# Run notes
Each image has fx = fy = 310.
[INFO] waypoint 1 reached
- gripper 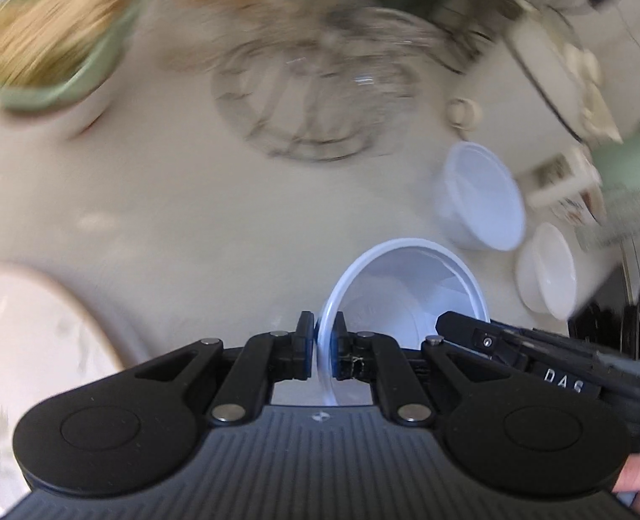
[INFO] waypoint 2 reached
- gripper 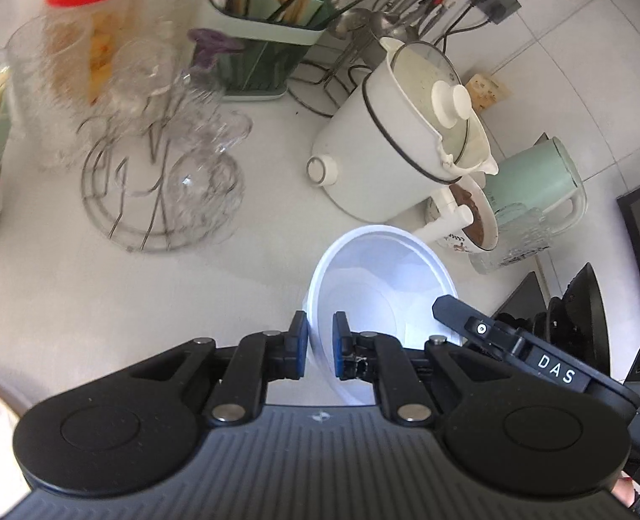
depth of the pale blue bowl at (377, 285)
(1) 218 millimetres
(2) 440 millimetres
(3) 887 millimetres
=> 1
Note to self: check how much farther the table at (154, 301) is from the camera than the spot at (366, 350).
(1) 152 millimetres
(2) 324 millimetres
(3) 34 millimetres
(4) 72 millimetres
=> 1
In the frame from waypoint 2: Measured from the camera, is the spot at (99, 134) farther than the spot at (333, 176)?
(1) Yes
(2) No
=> 2
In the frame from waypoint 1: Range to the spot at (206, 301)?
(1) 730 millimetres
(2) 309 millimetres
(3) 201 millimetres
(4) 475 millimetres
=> 3
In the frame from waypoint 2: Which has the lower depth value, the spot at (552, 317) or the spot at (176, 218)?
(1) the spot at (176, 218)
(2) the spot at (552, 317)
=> 1
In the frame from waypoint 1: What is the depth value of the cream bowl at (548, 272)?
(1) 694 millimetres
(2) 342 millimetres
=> 2
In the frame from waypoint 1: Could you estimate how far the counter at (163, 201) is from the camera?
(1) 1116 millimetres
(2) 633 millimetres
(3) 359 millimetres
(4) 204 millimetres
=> 4
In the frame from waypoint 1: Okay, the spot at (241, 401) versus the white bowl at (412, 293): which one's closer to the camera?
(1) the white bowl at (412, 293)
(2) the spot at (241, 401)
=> 2
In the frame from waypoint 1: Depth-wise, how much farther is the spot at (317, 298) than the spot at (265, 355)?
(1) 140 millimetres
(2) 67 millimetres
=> 1
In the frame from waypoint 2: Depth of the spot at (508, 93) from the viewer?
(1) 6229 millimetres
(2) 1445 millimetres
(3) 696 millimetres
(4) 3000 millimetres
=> 3
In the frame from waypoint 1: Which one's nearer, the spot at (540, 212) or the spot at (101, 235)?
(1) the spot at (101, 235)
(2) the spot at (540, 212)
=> 1
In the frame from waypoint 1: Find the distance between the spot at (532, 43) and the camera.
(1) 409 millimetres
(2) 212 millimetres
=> 2
